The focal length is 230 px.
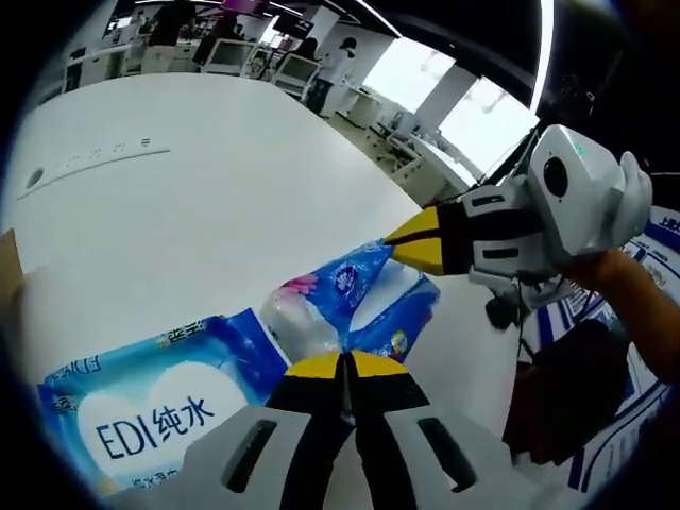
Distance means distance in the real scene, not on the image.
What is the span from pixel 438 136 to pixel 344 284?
4436 millimetres

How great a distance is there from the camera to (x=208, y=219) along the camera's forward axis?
0.179 meters

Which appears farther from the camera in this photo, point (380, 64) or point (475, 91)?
point (380, 64)

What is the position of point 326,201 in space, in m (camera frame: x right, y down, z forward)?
(-0.029, -0.070, 0.296)

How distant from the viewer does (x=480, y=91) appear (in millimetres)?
3005

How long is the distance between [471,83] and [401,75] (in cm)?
155.4

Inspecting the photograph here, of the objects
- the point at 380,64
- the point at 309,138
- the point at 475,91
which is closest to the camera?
the point at 309,138

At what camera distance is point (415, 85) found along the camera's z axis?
3.638 metres

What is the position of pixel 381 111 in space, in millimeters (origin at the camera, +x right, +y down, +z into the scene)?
(700, -2941, 3945)

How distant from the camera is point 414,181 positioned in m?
2.450

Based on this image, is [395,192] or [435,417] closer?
[435,417]

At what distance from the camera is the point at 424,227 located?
0.156 m

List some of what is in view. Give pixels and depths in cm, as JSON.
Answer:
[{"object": "round white table", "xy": [202, 181], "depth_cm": 20.2}]

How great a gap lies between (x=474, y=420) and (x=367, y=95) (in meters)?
4.616

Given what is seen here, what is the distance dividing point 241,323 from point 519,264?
6.75 inches

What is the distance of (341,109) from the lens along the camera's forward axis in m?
3.871

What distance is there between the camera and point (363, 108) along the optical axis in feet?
12.324

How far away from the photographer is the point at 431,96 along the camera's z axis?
3.578m
